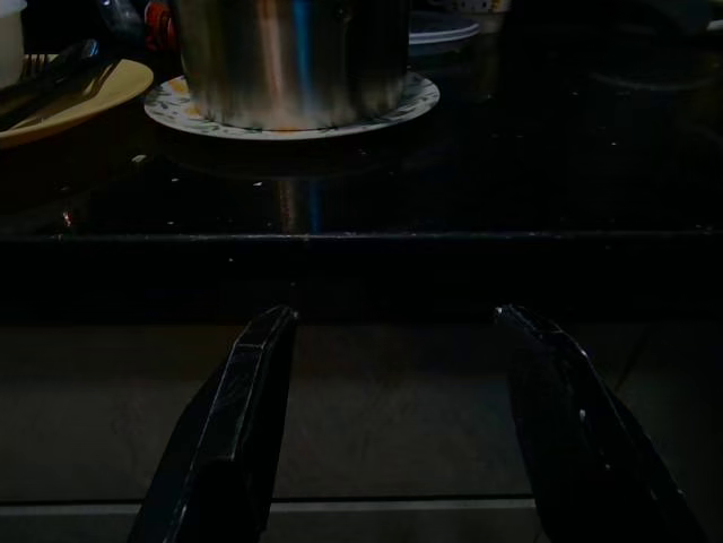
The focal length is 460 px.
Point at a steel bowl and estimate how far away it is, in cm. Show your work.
Position in the image: (240, 76)
Opposite edges: (183, 65), (406, 65)
Size in pixels = 406 - 183 = 223 px
Actual size ≈ 13.5 cm
Distance = focal length × actual size / size in pixels = 460 × 13.5 / 223 = 27.8 cm
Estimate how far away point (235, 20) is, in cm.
23.9
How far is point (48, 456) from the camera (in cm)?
30.3
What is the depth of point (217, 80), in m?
0.264
